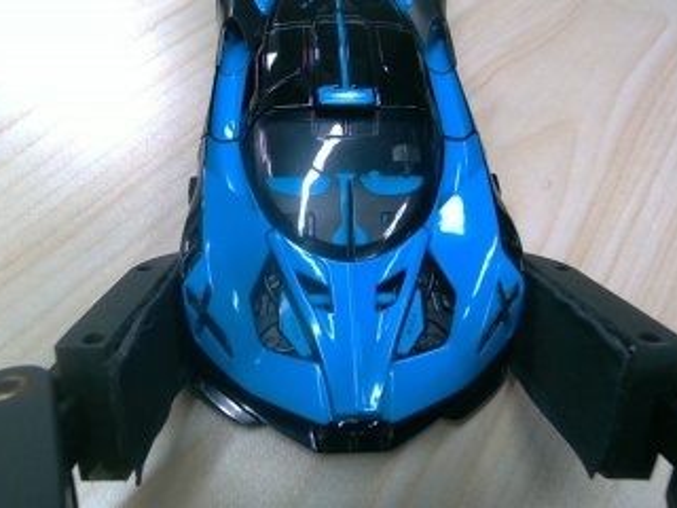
How far is the point at 172,195 from where the picture was taken?

124 mm

From the camera's point of view, is the point at 578,477 or the point at 20,41 farther away?

the point at 20,41

whats closer to the camera the point at 523,434 or the point at 106,371

the point at 106,371

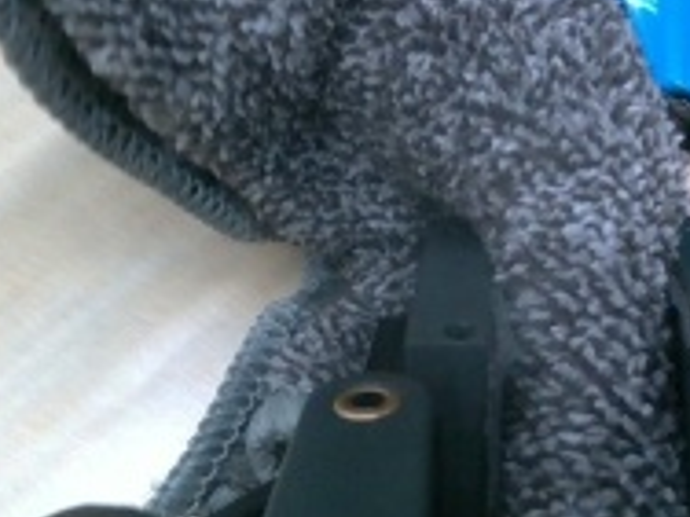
How far is the point at 629,390 from where the picture was taken?

73 mm

From the camera's point of view, is the point at 269,306 or the point at 515,42 farther away?

the point at 269,306

whats closer to the camera the point at 49,265 or the point at 310,467

the point at 310,467

